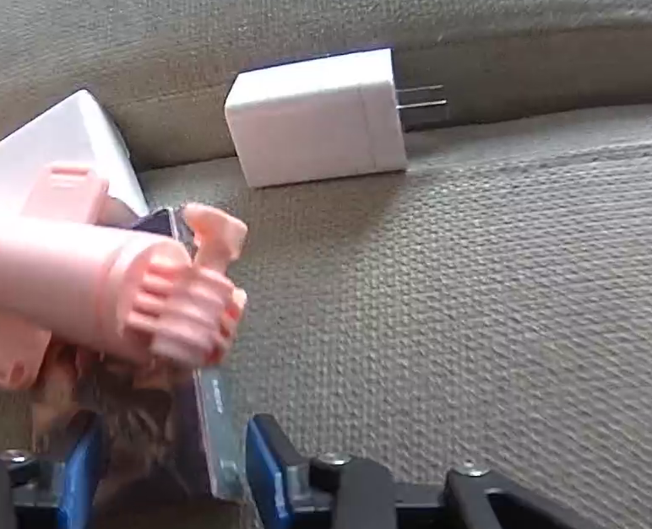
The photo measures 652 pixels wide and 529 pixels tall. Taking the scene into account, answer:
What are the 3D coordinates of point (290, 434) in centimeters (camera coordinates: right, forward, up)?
(-1.0, 19.4, -5.3)

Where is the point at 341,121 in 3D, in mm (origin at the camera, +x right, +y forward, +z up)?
(6, 206, 47)

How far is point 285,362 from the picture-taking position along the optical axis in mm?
206

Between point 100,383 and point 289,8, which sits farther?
point 289,8

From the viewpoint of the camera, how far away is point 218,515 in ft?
0.595

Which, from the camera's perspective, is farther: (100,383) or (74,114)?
(74,114)

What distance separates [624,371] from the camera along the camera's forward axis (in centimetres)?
18.0

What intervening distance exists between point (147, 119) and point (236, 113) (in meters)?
0.055

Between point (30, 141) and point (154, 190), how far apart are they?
0.054 metres

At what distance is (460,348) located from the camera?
0.641ft

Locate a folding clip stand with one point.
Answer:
[51, 266]

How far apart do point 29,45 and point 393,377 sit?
23.3cm

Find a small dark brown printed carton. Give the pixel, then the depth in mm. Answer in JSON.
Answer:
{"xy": [152, 434], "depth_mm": 144}

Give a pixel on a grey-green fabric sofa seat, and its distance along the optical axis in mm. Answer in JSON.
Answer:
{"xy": [481, 318], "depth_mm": 197}

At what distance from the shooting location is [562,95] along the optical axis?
0.211 metres

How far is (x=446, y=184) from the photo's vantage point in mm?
214

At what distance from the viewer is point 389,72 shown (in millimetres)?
195

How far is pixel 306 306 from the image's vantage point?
21.2cm

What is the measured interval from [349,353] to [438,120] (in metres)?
0.087
